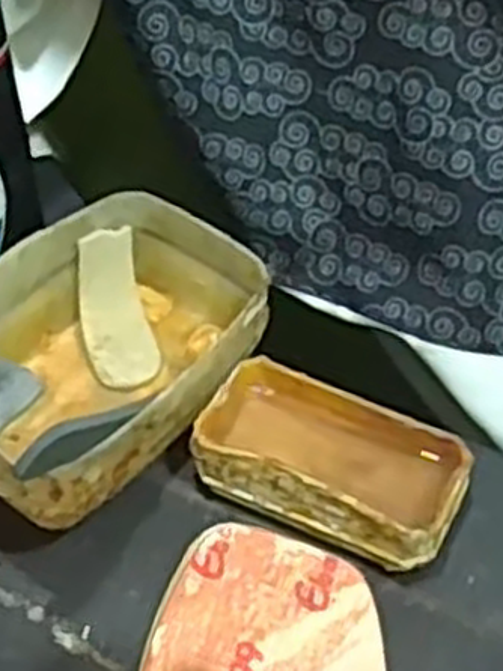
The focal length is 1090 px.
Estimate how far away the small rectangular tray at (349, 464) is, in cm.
54.2
